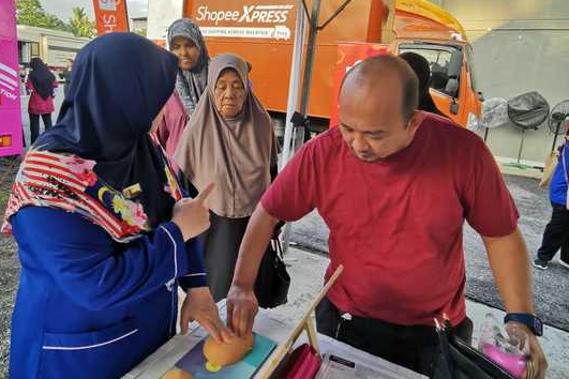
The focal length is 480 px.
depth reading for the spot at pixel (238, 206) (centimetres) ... 175
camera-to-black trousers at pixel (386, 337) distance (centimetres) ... 109
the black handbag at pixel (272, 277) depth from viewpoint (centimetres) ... 174
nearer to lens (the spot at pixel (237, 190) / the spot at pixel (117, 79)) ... spot at pixel (117, 79)
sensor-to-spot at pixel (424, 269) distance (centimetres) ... 107
